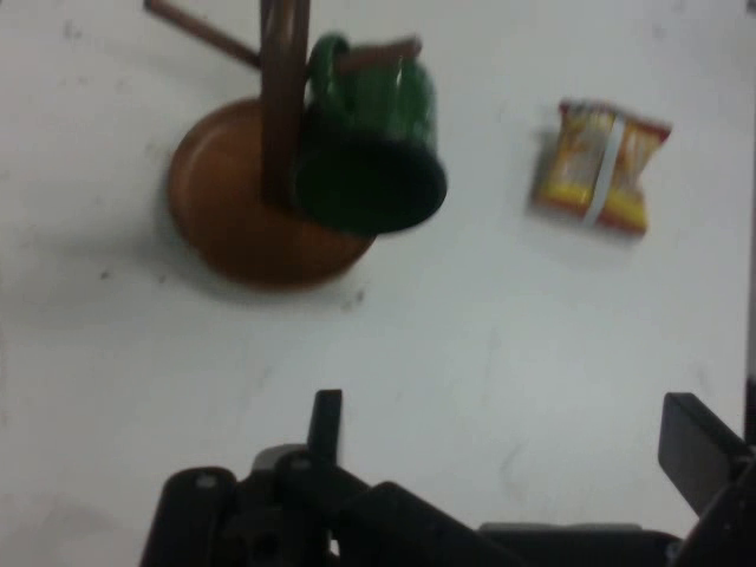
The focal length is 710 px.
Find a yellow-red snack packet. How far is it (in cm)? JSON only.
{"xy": [599, 165], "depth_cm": 51.8}
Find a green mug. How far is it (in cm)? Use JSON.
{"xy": [367, 154], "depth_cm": 41.1}
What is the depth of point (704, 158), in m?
0.576
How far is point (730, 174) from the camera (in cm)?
57.4
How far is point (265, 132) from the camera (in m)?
0.413
